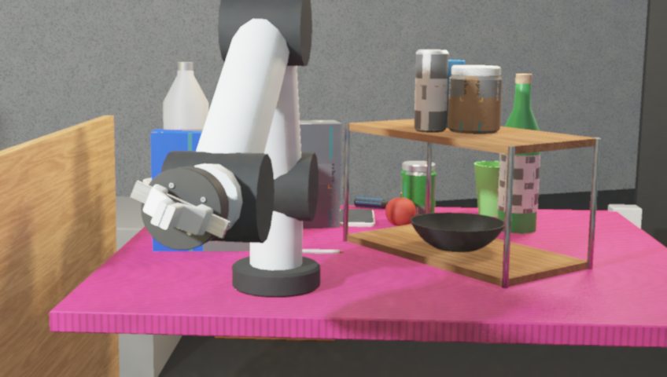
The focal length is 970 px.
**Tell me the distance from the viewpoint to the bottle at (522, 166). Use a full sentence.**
Judging by eye, the bottle at (522, 166) is 1.82 m from the camera.

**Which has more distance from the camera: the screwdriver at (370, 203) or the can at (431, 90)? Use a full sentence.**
Out of the can at (431, 90) and the screwdriver at (370, 203), the one further from the camera is the screwdriver.

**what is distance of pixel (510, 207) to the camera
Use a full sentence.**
The z-distance from the camera to pixel (510, 207) is 1.43 m.

